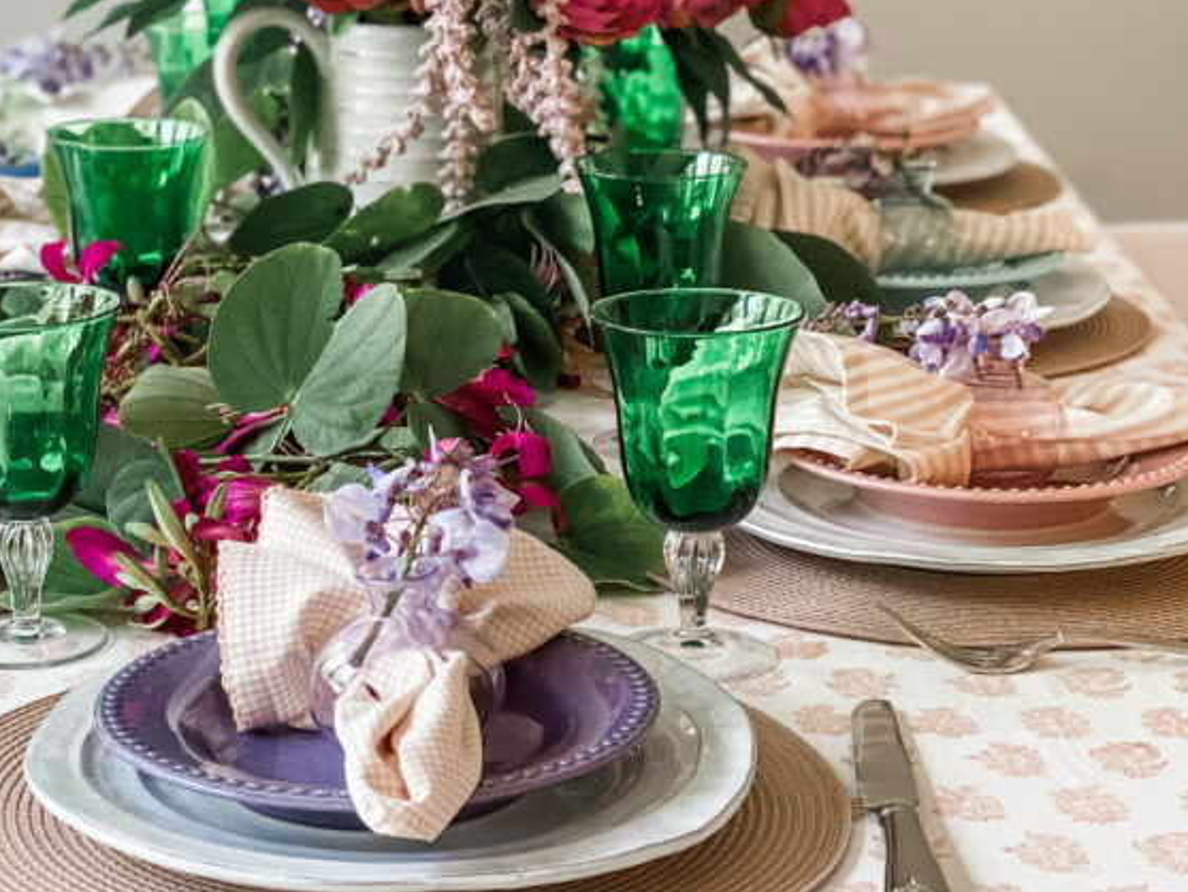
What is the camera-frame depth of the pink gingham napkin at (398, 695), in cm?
82.6
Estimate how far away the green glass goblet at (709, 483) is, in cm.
93.8
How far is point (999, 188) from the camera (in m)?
2.051
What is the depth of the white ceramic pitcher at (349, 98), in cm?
147.7
